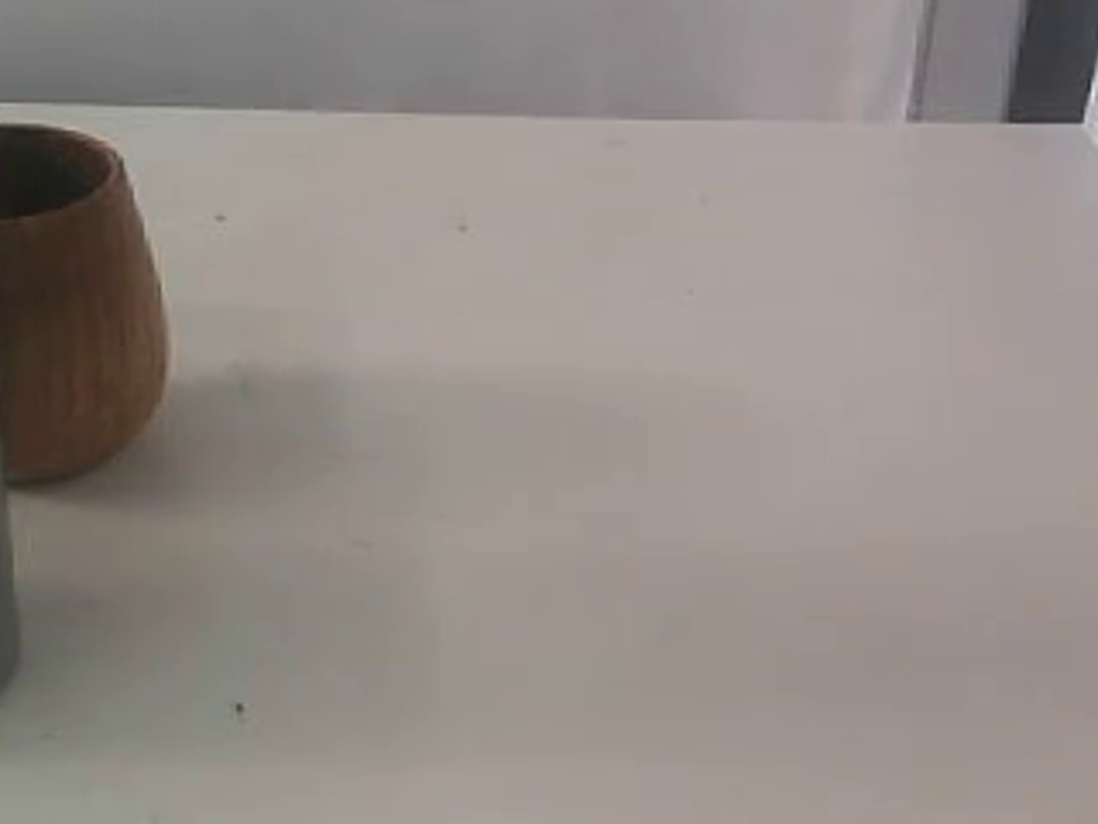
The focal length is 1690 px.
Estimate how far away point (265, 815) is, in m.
0.386
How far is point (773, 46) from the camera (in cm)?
84.8
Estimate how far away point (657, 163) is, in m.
0.751
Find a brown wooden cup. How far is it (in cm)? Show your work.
Location: (70, 283)
Edge pixels: (57, 129), (92, 464)
Span in the image = sqrt((92 - 57)^2 + (464 - 129)^2) = 337 px
Real span: about 9.3 cm
Depth = focal length * real span / span in the image = 1690 * 9.3 / 337 = 46.6 cm
